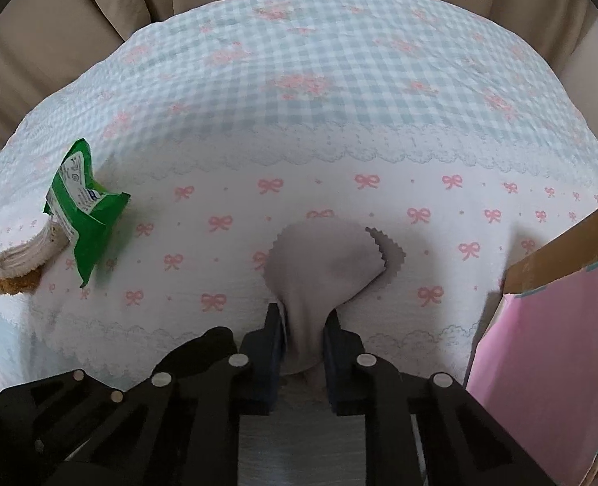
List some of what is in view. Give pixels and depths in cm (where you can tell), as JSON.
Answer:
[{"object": "green wipes packet", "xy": [85, 214], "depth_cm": 11.8}, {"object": "grey cloth", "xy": [323, 259], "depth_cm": 12.0}, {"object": "pink cardboard box", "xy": [545, 317]}]

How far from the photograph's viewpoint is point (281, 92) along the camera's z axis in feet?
0.601

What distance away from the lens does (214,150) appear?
16.8 centimetres

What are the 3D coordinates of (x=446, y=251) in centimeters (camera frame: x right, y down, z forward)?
(8.6, 0.4, 12.9)

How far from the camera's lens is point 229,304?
0.129m

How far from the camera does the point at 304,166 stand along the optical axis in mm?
156

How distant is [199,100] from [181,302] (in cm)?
17.8

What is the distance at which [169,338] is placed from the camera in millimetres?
124

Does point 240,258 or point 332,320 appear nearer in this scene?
point 332,320

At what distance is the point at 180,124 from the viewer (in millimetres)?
184

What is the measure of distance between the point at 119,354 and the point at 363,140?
21.8cm

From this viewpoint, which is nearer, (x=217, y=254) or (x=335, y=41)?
(x=217, y=254)

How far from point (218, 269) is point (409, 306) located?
4.18 inches

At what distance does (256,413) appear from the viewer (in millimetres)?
64

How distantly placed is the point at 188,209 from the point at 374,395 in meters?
0.146

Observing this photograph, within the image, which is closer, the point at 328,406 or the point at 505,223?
the point at 328,406

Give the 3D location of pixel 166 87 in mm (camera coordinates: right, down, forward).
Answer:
(-144, -171, 209)

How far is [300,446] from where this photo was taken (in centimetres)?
9.7
